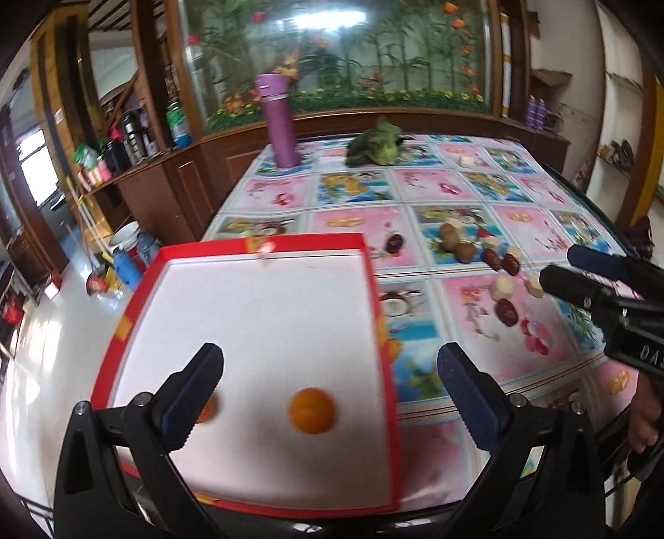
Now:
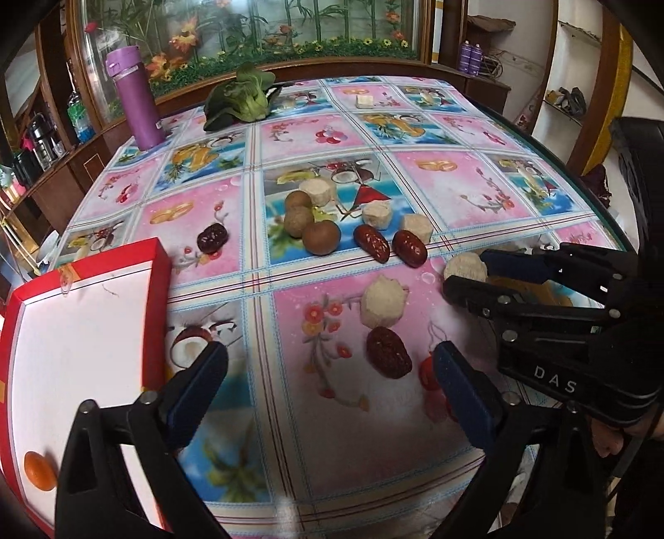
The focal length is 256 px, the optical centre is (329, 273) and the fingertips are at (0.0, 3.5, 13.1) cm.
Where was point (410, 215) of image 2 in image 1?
[510, 246]
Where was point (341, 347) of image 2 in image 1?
[482, 309]
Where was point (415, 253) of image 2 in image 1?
[515, 267]
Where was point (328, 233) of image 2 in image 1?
[472, 250]
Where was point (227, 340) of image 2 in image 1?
[417, 301]
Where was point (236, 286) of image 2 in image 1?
[417, 273]
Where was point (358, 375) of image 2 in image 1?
[493, 324]
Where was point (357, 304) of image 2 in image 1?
[488, 289]
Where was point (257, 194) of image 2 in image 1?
[414, 221]
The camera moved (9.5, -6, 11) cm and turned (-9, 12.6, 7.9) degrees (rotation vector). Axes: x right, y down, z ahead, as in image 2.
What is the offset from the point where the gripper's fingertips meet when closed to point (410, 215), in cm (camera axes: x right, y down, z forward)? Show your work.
Same point in image 1: (510, 246)
Lens distortion: too large to triangulate
Depth by eye ≈ 17.9 cm
Right of the camera ≈ 6.0 cm
Down from the camera ≈ -4.3 cm
From the fingertips = (right, down, depth) - fingertips = (6.0, -4.3, 17.9) - (0.0, 3.5, 13.1) = (6.0, -7.8, 4.8) cm
Between the fingers? no
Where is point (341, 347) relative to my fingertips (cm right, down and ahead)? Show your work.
Same point in image 1: (482, 309)
Lens distortion: significant, but it mostly cancels in the depth
With the camera's turn undone = (482, 309) rotated by (9, -12.6, -7.9) degrees = (414, 251)
Disparity in y = 251 - 347 = -96 px
Pixels from centre = 251 - 273 = -22 px
Depth = (focal length × move down - pixels from centre × move ahead) / disparity = (256 × (-6) - (-22) × 11) / (-96) = (-1536 - (-242)) / (-96) = -1294 / (-96) = 13.5 cm
Right of the camera ≈ 0.6 cm
Down from the camera ≈ 4.1 cm
From the fingertips = (right, down, depth) - fingertips = (0.6, 4.1, 13.5) - (0.0, 3.5, 13.1) = (0.6, 0.6, 0.4) cm
Between the fingers? yes
